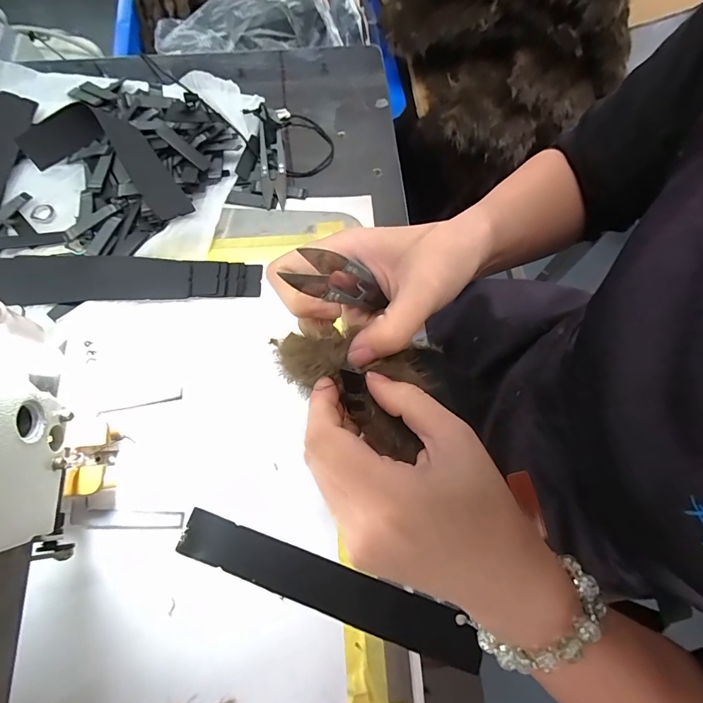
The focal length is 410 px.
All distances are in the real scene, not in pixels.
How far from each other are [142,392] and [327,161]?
257mm

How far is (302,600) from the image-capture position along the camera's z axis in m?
0.26

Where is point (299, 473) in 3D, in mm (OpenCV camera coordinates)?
(-37, 86, 283)

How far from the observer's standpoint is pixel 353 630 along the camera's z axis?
0.830ft

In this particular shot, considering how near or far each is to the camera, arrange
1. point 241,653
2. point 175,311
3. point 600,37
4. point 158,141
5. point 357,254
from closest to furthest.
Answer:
1. point 357,254
2. point 241,653
3. point 175,311
4. point 158,141
5. point 600,37

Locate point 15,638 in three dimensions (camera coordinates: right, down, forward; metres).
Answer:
(-0.210, 0.179, 0.245)

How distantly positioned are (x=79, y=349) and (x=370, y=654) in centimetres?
29.3

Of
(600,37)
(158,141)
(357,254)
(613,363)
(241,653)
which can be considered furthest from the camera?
(600,37)

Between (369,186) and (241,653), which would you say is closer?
(241,653)

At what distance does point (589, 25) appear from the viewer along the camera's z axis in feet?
1.43

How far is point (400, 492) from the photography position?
0.15 metres

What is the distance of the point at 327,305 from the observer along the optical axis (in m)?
0.20

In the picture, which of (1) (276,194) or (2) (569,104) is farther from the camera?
(2) (569,104)

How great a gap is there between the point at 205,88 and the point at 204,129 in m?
0.06

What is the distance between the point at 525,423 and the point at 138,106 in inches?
18.51

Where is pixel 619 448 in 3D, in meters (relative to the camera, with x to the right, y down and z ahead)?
(0.184, 0.067, 0.284)

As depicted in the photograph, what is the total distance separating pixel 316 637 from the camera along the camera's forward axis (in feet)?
0.81

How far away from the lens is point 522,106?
1.587 feet

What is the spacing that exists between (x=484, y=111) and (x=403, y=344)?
415 millimetres

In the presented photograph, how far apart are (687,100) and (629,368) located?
15.0 centimetres

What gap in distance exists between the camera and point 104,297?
31.6 cm

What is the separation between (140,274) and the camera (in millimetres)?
323

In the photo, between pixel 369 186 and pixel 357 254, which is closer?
pixel 357 254
